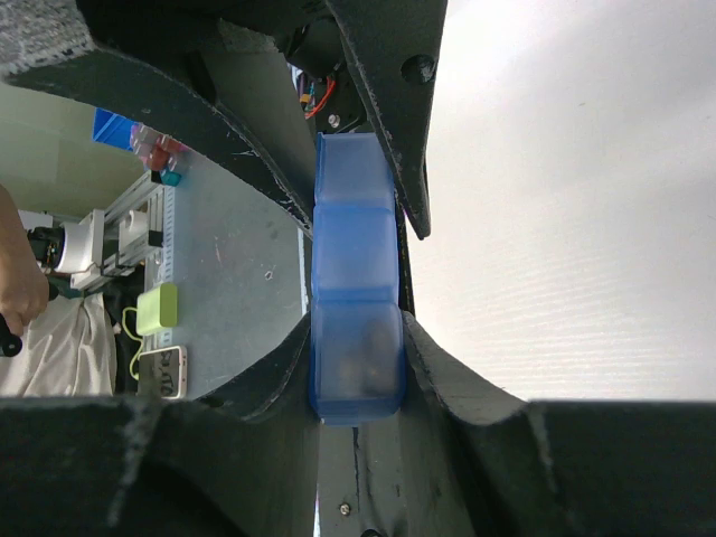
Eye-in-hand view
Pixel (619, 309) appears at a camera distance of 28.1 cm.
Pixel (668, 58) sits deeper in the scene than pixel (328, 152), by 14.5 cm.
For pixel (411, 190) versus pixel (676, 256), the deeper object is pixel (676, 256).
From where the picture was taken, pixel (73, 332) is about 99.5 cm away.
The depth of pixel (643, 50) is 28.9 cm.
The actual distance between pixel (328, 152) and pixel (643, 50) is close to 27.6 cm.
